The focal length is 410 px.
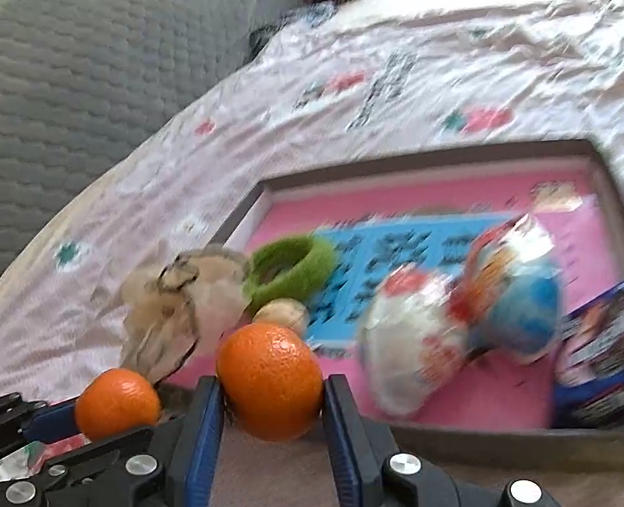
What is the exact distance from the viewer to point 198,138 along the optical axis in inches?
24.99

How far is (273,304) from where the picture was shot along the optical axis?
23.7cm

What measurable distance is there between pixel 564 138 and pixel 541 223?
7.8cm

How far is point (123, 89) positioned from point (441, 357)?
38.36 inches

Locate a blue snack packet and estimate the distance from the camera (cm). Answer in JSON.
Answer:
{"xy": [617, 349], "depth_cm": 11.7}

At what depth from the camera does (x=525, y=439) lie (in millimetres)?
121

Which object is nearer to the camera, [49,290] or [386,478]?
[386,478]

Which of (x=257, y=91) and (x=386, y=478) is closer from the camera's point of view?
(x=386, y=478)

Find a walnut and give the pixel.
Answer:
(279, 313)

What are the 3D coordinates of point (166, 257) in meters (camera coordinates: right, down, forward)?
(-0.140, 0.003, 0.374)

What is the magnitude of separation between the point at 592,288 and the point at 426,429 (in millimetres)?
129

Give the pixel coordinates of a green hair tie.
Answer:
(292,270)

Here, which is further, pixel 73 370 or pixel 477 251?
pixel 73 370

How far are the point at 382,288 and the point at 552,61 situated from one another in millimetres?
462

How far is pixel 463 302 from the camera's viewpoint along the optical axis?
171 millimetres

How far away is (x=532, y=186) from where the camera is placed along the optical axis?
267mm

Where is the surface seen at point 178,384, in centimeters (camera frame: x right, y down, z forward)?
(-7.3, 7.2, 20.8)

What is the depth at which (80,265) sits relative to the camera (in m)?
0.466

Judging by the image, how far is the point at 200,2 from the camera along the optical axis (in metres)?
1.103

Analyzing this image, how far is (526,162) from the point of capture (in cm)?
27.7
